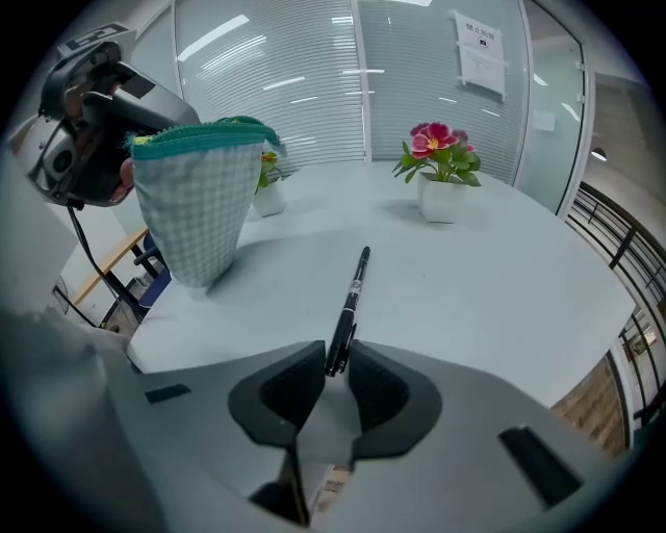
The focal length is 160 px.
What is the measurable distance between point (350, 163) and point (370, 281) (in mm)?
793

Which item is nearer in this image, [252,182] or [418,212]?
[252,182]

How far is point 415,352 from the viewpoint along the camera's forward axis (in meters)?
0.10

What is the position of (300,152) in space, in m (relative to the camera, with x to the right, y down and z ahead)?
(-0.202, -0.623, 0.747)

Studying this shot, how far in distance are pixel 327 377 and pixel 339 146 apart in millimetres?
952

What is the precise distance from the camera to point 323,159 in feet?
2.54

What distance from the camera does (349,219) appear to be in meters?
0.26

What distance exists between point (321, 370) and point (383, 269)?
0.12 meters

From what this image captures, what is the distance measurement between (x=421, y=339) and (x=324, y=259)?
0.433 feet

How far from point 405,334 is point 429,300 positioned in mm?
42

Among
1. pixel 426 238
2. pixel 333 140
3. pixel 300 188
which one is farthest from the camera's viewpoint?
pixel 333 140

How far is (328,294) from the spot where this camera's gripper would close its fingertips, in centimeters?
5.0

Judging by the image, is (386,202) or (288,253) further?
(386,202)

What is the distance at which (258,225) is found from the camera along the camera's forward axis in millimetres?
292

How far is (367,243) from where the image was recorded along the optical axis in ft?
0.67

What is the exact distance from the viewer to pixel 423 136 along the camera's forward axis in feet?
0.54

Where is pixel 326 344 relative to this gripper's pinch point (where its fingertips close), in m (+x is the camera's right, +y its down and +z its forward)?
(-0.002, 0.013, 0.017)

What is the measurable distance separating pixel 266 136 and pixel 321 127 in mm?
793

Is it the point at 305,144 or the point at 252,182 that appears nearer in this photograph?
the point at 252,182

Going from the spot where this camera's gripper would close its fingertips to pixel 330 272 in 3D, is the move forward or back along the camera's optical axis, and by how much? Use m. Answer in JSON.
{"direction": "forward", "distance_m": 0.064}

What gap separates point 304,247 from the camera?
0.21m

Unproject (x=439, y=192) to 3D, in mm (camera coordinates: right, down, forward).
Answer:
(147, -105, 190)

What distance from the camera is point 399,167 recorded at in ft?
0.70

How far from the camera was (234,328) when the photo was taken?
5.05 inches

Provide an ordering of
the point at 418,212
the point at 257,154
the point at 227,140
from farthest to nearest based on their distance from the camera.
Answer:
the point at 418,212, the point at 257,154, the point at 227,140

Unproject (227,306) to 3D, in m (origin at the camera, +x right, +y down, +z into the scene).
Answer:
(-0.120, 0.045, 0.149)

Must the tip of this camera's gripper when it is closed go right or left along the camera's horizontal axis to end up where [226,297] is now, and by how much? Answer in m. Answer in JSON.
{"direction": "left", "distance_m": 0.121}
